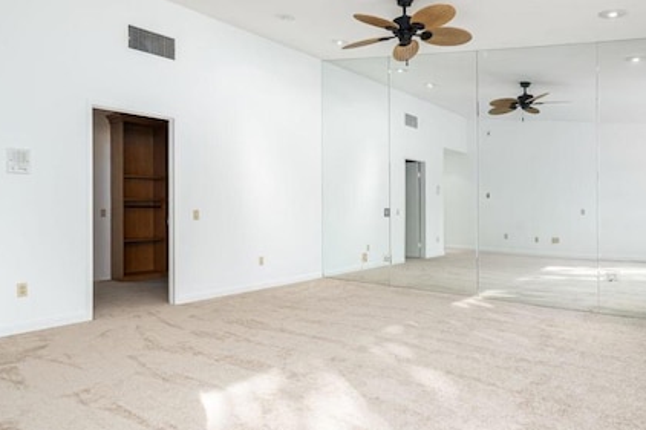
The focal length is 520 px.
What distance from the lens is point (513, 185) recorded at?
5.95 metres

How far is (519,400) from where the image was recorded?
2921 mm

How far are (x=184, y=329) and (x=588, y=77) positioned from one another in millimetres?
4992

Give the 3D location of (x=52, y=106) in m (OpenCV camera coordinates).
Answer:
(-2.32, -0.94, 4.63)

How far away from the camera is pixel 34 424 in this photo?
2724 mm

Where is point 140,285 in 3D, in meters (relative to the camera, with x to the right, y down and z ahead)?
(-2.43, 0.94, 7.16)

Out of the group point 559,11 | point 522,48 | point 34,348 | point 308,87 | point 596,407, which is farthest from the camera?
point 308,87

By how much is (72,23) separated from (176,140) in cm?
143

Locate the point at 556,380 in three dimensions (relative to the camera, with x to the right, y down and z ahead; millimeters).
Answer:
(1494, 1053, 3243)

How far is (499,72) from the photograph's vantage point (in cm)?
626

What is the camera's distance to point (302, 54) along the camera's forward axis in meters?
7.10

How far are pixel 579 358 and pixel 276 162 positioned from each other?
169 inches

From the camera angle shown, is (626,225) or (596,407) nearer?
(596,407)

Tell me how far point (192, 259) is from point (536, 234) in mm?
3888

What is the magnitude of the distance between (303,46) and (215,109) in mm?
1602

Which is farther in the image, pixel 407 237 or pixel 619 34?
pixel 407 237

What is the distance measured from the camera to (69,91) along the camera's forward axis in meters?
4.73

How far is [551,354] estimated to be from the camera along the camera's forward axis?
150 inches

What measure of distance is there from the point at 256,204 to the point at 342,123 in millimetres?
1899

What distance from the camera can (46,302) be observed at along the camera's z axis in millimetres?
4656

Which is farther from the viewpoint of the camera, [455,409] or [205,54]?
[205,54]

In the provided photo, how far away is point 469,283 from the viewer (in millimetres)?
6285

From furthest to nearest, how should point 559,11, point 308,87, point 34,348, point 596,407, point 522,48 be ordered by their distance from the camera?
point 308,87 > point 522,48 > point 559,11 > point 34,348 > point 596,407
